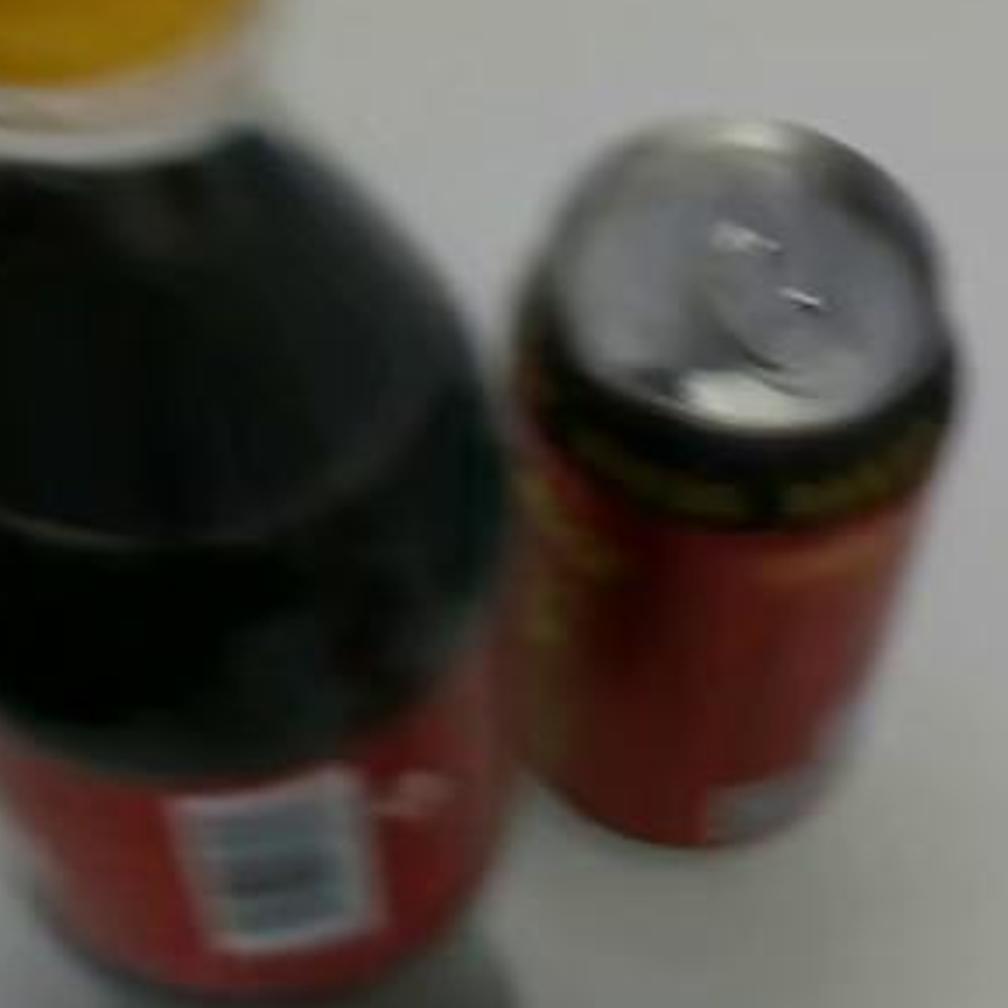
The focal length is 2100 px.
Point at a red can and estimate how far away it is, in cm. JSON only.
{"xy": [729, 481], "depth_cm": 24.3}
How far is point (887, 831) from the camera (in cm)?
32.0
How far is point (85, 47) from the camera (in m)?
0.134
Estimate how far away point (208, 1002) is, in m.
0.230
